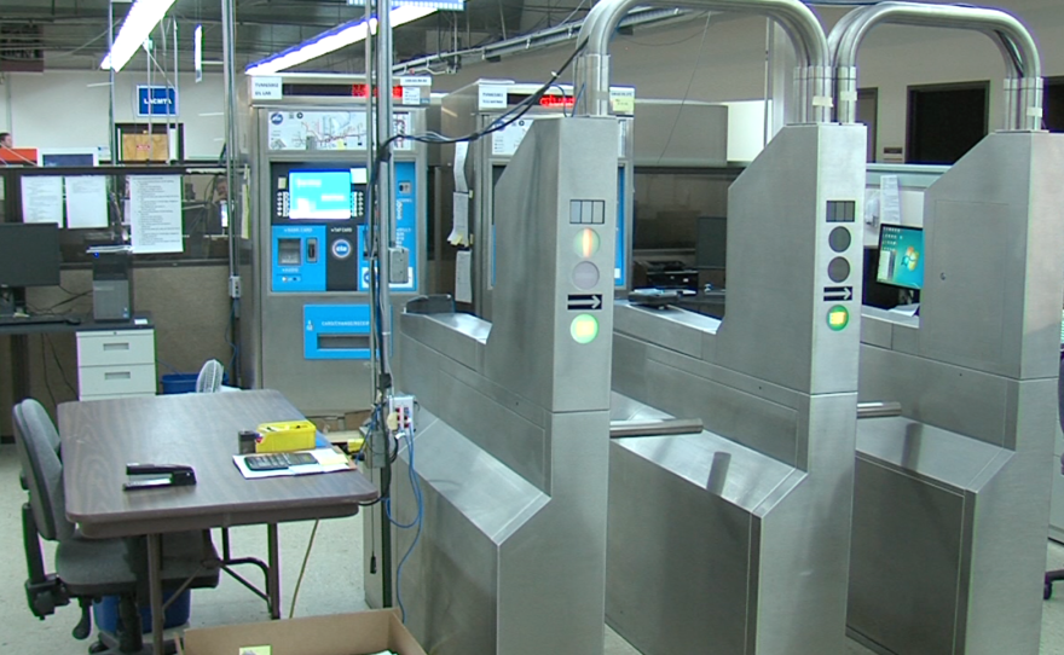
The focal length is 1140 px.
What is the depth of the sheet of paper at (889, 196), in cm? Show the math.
Edges: (890, 174), (890, 224)
True span ~ 20.8 cm
Apparent span = 224 - 174 = 50 px
Distance from the camera = focal length * true span / apparent span = 1140 * 20.8 / 50 = 474.2 cm
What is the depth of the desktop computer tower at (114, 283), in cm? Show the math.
Edges: (111, 246), (113, 320)
True span ~ 36.4 cm
Apparent span = sqrt((113 - 111)**2 + (320 - 246)**2) = 74 px
Distance from the camera = focal length * true span / apparent span = 1140 * 36.4 / 74 = 560.8 cm
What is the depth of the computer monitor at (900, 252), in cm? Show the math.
Edges: (900, 225), (900, 287)
True span ~ 25.5 cm
Apparent span = 287 - 225 = 62 px
Distance from the camera = focal length * true span / apparent span = 1140 * 25.5 / 62 = 468.9 cm
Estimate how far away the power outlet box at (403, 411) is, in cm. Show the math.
Edges: (401, 394), (401, 432)
True span ~ 9.5 cm
Apparent span = 432 - 394 = 38 px
Distance from the camera = focal length * true span / apparent span = 1140 * 9.5 / 38 = 285.0 cm
